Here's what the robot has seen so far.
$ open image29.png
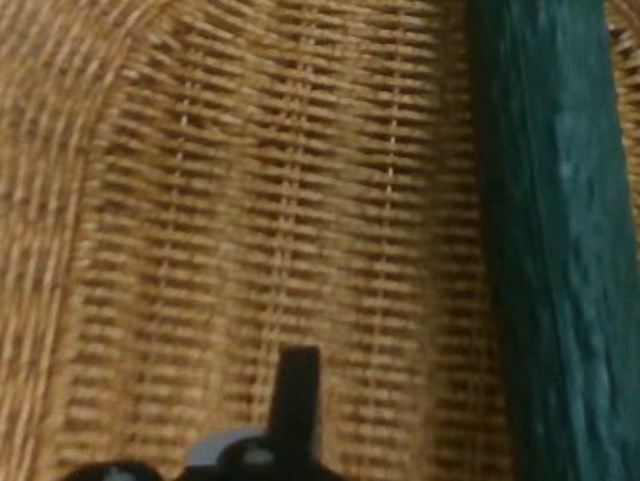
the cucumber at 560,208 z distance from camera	25.3 centimeters.
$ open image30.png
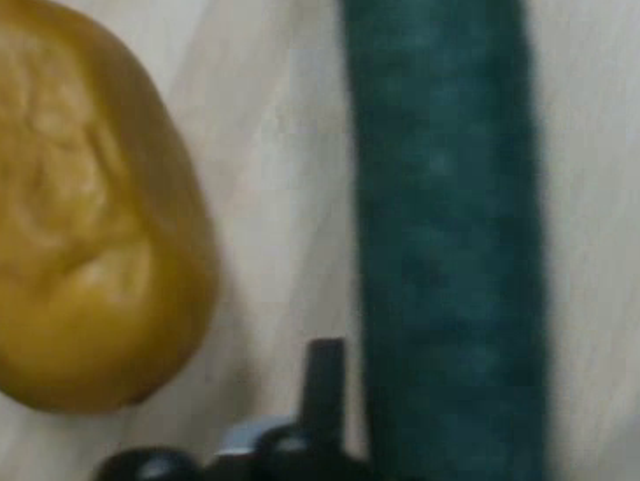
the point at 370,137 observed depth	20.5 centimeters.
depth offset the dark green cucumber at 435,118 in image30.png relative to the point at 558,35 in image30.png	-3.4 centimeters.
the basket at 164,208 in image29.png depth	30.5 centimeters.
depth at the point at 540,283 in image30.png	20.5 centimeters.
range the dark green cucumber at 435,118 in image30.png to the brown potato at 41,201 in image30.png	7.3 centimeters.
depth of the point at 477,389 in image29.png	28.6 centimeters.
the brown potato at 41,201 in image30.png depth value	19.3 centimeters.
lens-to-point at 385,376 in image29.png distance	28.9 centimeters.
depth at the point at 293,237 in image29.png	30.1 centimeters.
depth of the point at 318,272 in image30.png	24.0 centimeters.
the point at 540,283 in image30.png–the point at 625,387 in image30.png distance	3.2 centimeters.
